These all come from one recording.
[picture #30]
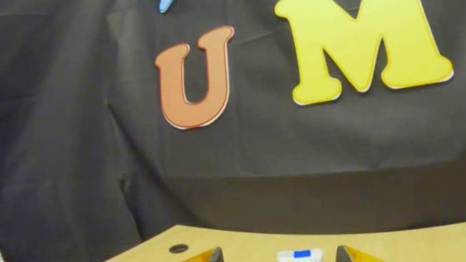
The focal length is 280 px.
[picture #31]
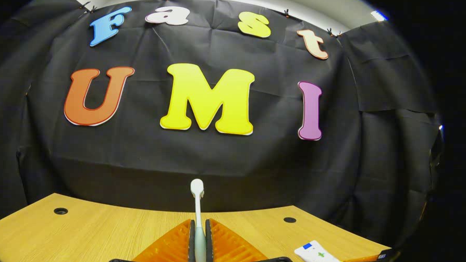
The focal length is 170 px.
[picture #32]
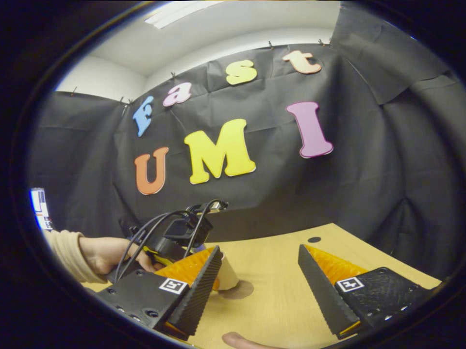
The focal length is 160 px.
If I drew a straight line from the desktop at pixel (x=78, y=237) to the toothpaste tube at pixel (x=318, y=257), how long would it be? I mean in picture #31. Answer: Approx. 63.0 centimeters.
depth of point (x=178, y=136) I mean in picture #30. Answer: Approx. 83.0 centimeters.
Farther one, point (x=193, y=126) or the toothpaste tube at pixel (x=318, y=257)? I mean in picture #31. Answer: Point (x=193, y=126).
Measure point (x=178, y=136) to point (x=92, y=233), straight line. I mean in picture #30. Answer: Approx. 55.9 centimeters.
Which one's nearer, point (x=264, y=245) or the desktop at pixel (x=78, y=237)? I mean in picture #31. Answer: The desktop at pixel (x=78, y=237).
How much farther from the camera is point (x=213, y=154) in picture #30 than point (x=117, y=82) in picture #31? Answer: 22.4 centimeters.
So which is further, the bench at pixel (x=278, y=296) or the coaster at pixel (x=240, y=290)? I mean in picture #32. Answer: The coaster.
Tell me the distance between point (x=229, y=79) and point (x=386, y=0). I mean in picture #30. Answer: Approx. 46.5 centimeters.
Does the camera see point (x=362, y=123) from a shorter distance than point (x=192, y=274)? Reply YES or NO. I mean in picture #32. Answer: NO.
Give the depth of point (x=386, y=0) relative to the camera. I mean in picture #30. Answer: Approx. 46.5 centimeters.
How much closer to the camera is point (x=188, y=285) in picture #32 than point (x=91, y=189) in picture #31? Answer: 33.7 centimeters.
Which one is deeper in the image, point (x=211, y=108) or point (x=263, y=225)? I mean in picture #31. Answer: Point (x=211, y=108).
